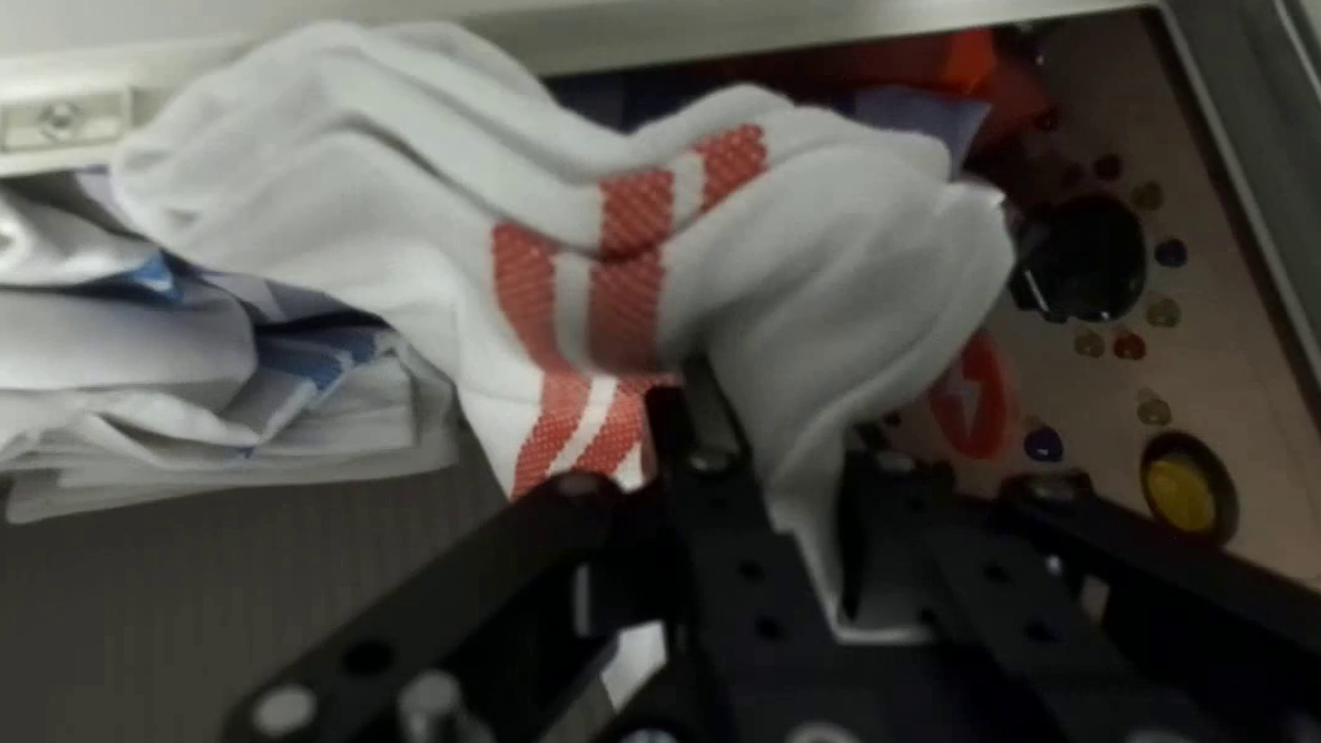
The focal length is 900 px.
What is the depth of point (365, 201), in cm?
15.2
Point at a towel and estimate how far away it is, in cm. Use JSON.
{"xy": [760, 236], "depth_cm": 14.1}
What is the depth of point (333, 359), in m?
0.27
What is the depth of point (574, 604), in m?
0.12
